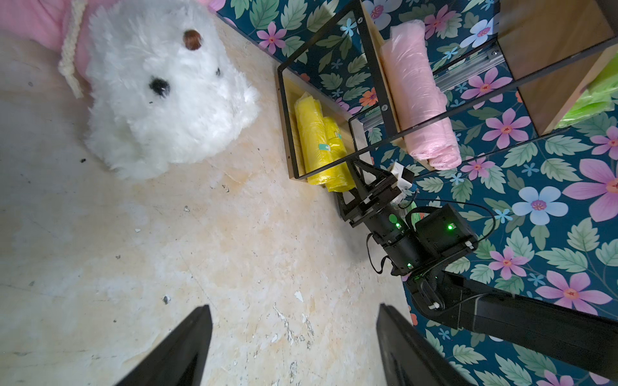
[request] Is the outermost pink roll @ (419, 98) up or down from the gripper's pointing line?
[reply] up
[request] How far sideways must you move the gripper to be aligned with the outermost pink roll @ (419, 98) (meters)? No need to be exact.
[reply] 0.15 m right
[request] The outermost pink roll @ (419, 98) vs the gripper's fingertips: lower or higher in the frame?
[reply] higher
